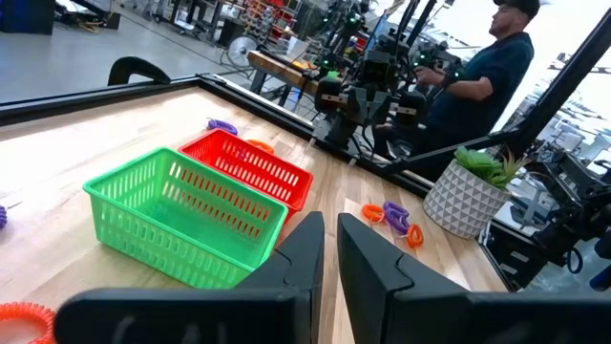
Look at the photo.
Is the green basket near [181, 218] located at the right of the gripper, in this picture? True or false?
false
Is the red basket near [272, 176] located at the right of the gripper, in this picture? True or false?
false
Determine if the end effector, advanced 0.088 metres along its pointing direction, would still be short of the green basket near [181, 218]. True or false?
true
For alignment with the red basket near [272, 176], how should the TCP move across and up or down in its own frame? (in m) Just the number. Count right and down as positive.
(-0.062, 0.096)
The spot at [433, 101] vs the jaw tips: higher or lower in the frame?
higher
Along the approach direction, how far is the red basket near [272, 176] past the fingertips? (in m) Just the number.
0.316
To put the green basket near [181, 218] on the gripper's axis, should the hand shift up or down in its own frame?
down
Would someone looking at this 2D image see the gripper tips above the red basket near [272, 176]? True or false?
false
